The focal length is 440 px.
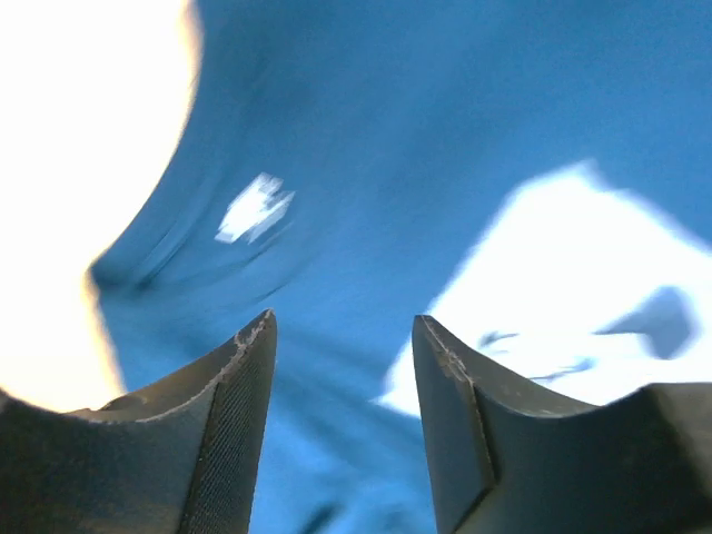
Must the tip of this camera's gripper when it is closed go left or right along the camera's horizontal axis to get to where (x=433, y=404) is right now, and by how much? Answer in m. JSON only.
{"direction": "right", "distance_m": 0.023}

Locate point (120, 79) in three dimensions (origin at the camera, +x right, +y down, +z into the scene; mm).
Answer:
(-113, -91, 206)

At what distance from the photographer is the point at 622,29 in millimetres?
211

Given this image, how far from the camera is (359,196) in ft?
0.771

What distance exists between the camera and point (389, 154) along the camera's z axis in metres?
0.227

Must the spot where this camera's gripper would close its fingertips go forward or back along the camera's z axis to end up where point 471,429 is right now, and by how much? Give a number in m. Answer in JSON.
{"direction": "back", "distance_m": 0.069}

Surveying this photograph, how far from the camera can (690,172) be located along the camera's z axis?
0.796ft

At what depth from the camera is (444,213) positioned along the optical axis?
242mm

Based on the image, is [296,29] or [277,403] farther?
[277,403]

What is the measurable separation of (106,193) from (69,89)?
0.050m

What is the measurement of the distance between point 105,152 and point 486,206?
0.202 m

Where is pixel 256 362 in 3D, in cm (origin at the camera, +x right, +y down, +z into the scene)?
(-2.6, 2.4, 11.4)

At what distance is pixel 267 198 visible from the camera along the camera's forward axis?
232 mm

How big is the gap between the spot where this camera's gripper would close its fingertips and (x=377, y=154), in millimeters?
111

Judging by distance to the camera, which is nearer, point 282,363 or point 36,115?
point 36,115

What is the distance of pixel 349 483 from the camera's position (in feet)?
1.020

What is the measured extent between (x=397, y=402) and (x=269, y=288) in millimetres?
114

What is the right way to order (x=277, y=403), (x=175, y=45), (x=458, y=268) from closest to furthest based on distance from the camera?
(x=175, y=45)
(x=458, y=268)
(x=277, y=403)

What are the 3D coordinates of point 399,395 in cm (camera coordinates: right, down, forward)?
(2.8, 8.2, 28.5)

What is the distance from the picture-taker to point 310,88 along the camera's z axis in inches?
8.37

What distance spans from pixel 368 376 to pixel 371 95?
0.167 metres

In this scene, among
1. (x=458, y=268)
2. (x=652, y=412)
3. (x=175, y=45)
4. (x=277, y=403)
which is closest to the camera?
(x=652, y=412)

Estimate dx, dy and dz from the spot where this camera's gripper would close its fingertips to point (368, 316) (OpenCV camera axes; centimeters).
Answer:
(1.0, 1.0, 11.4)

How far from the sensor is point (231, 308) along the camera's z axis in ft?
0.835

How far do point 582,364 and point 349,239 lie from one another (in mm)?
178
